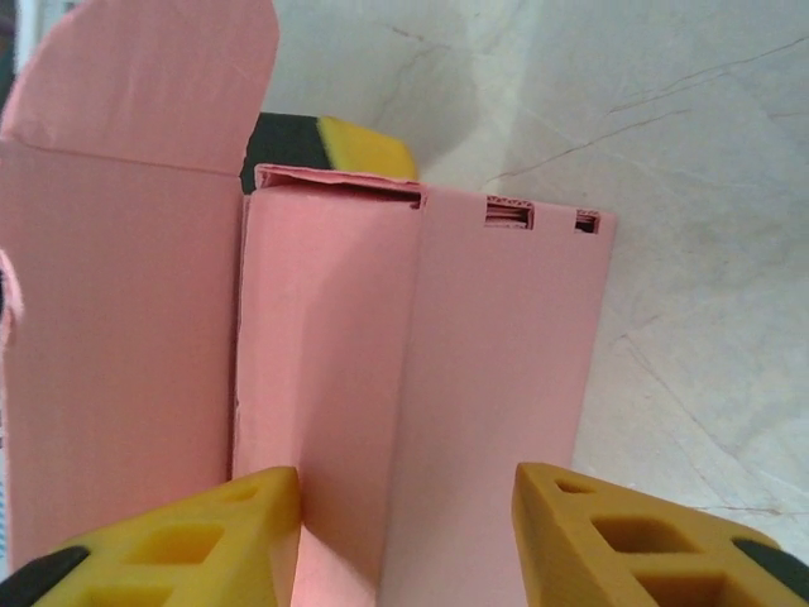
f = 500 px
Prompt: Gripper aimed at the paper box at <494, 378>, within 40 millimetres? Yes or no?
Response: Yes.

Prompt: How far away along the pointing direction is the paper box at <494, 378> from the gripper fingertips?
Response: About 0.7 inches.

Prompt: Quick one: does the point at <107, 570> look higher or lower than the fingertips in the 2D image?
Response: Lower.

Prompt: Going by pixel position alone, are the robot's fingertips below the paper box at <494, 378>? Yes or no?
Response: Yes.

